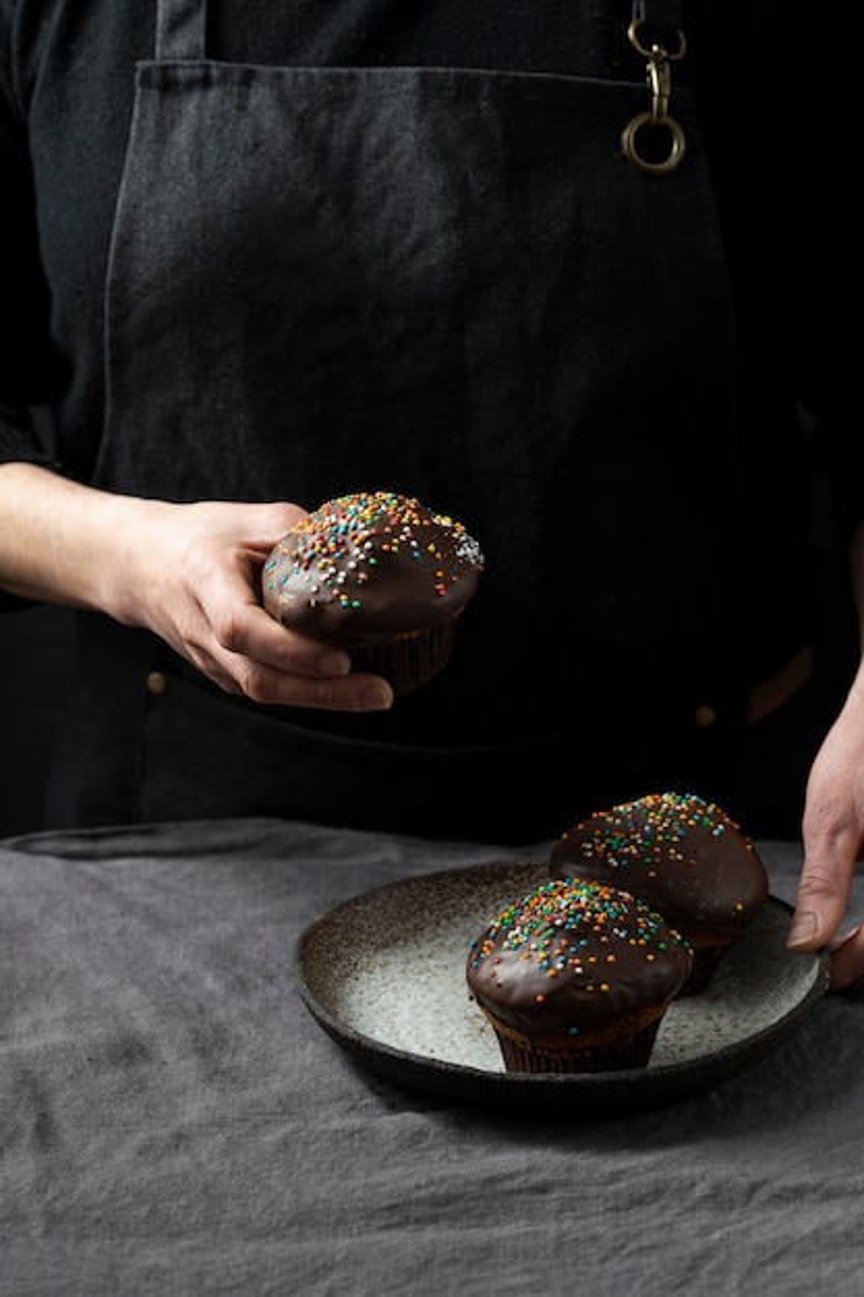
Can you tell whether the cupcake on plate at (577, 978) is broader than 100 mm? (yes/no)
No
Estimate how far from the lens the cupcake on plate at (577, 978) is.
Looking through the camera, the cupcake on plate at (577, 978) is about 846 mm away.
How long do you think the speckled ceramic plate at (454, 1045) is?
Lengthwise, the speckled ceramic plate at (454, 1045) comes in at around 186 mm.
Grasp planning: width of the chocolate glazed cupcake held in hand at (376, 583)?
Edge to edge, the chocolate glazed cupcake held in hand at (376, 583) spans 76 mm.
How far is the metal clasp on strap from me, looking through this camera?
Looking through the camera, the metal clasp on strap is about 1042 mm away.
